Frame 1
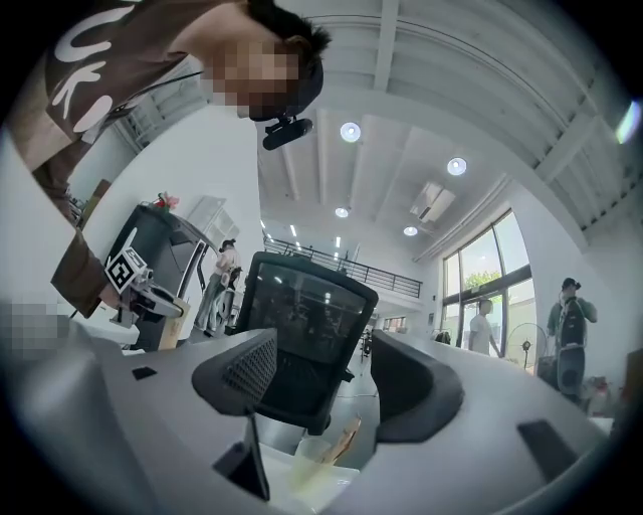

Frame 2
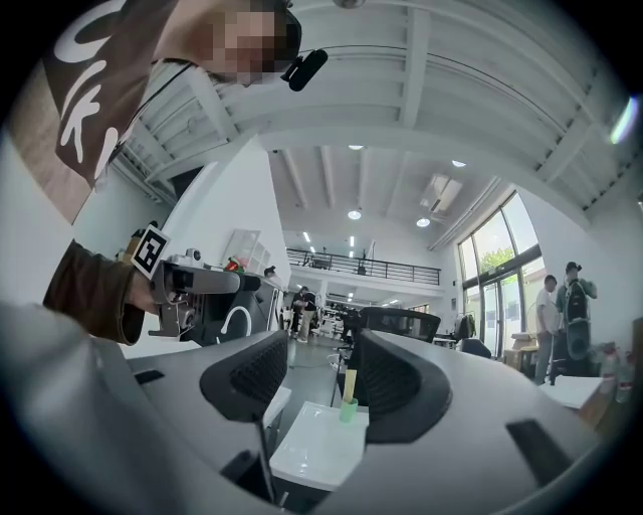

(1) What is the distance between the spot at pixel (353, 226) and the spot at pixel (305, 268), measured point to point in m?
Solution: 3.02 m
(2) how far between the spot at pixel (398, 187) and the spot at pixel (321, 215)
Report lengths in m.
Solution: 3.78 m
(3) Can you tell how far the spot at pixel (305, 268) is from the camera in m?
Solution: 7.20 m
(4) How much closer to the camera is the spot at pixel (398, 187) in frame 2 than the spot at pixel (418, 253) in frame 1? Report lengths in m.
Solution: 1.28 m
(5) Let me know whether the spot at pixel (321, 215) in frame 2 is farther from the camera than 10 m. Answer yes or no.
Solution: no
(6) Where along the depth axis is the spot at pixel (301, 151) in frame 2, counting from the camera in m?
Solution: 5.03 m
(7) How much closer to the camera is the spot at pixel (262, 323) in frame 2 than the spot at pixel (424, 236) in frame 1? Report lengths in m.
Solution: 5.01 m
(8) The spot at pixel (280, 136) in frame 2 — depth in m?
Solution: 1.26 m
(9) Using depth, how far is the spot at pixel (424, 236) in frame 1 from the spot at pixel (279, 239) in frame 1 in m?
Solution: 6.80 m
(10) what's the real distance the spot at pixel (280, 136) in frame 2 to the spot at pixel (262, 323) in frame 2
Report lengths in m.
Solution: 1.73 m
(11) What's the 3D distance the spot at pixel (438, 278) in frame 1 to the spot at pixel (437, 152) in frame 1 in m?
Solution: 4.44 m
